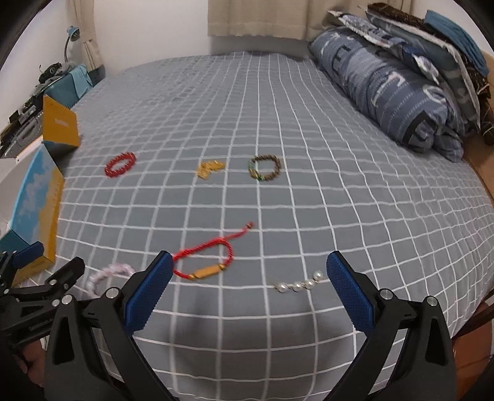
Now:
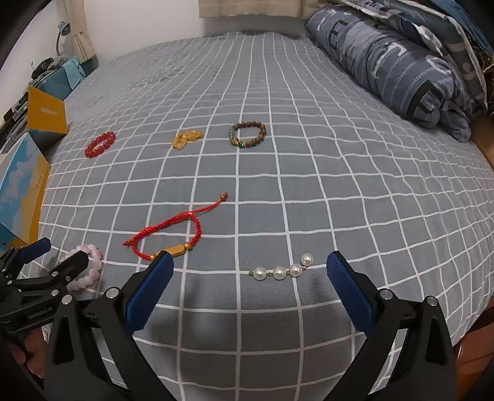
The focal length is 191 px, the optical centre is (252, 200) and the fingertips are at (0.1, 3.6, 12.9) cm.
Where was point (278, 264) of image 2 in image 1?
[296, 279]
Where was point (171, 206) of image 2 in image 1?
[204, 232]
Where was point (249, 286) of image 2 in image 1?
[274, 297]
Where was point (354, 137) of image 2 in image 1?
[355, 169]
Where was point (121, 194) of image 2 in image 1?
[152, 218]
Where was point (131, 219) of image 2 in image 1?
[165, 242]
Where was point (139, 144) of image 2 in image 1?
[163, 170]
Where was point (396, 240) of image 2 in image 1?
[388, 258]
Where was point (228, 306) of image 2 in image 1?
[259, 313]
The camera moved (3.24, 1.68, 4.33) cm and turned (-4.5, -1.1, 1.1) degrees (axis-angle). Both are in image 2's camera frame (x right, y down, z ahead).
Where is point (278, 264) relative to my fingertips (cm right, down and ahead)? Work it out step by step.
Match in image 1: (296, 279)
Lens distortion: too large to triangulate
Estimated depth ≈ 16.5 cm
Right of the camera ≈ 2.3 cm
Down from the camera ≈ 5.8 cm
Offset = (right, down, depth) − fingertips = (2.3, 5.8, 16.5) − (0.1, 3.6, 12.9) = (2.2, 2.2, 3.6) cm
Between the fingers? no
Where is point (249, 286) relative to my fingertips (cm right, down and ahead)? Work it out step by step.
Match in image 1: (274, 297)
Lens distortion: too large to triangulate
Estimated depth ≈ 15.3 cm
Right of the camera ≈ -0.3 cm
Down from the camera ≈ 7.4 cm
Offset = (right, down, depth) − fingertips = (-0.3, 7.4, 15.3) − (0.1, 3.6, 12.9) = (-0.4, 3.8, 2.4) cm
Between the fingers? no
